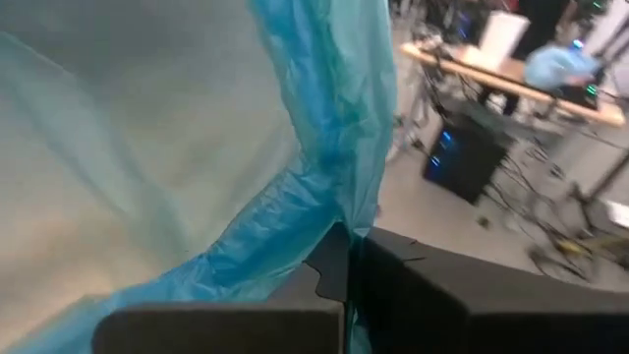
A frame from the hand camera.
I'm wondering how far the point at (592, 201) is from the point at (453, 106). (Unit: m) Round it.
1.2
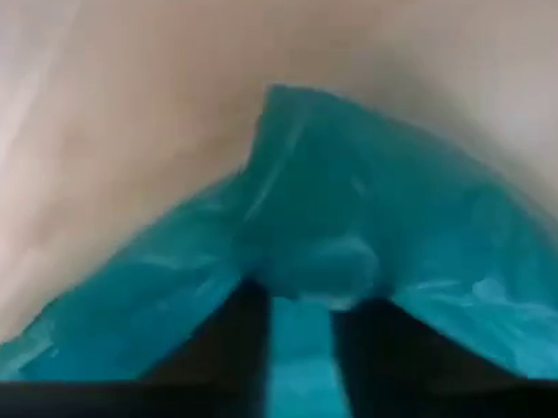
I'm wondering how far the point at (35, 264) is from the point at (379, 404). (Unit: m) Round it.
0.1
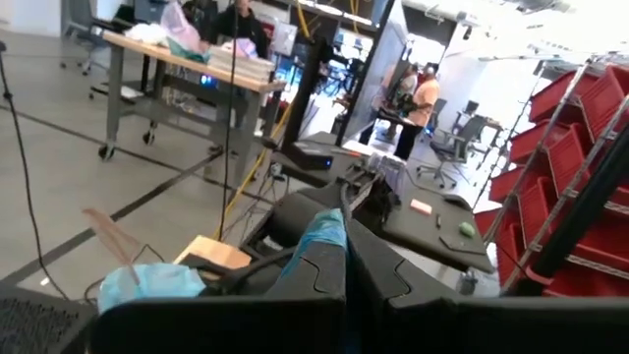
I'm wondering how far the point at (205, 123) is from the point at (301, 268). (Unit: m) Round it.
3.3
